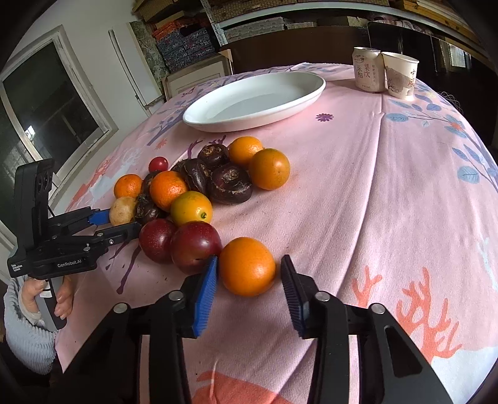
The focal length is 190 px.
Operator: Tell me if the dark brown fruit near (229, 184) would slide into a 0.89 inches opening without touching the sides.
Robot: No
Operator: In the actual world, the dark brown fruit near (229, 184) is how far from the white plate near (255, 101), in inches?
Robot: ~9.5 inches
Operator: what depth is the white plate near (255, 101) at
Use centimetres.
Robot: ~32.1 centimetres
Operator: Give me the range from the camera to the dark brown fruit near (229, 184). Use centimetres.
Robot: ~16.9 centimetres
